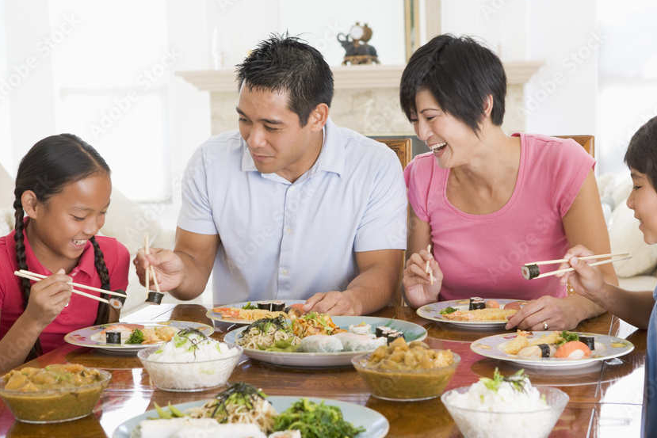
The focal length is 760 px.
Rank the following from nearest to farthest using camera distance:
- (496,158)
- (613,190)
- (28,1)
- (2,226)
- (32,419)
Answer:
1. (32,419)
2. (496,158)
3. (2,226)
4. (613,190)
5. (28,1)

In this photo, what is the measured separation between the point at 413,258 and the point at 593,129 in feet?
15.8

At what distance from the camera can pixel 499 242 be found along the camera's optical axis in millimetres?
2031

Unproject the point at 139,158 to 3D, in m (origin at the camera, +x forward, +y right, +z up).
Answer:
(6.86, -1.70, 0.54)

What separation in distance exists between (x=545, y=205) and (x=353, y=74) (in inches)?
143

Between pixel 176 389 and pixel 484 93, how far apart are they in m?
1.16

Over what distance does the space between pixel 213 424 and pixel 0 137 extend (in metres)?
6.81

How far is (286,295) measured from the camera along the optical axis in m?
2.14

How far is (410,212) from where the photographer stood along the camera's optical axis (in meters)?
2.27

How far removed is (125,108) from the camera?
6.89 metres

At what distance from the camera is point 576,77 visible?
6.07 metres

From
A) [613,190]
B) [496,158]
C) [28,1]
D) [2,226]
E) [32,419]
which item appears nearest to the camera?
[32,419]

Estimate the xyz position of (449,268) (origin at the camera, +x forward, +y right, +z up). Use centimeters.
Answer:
(206, 33, -14)

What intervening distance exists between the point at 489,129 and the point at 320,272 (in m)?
0.61

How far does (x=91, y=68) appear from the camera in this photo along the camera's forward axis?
6.95m

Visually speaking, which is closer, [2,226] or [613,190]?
[2,226]

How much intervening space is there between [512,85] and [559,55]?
0.66 m

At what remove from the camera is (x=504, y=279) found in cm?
202

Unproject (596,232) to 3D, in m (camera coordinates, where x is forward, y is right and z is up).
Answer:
(1.90, 0.67, -0.03)

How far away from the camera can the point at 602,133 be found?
6267mm

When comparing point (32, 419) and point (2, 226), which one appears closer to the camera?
point (32, 419)

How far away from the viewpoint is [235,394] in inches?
34.9

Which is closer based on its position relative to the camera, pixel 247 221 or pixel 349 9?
pixel 247 221
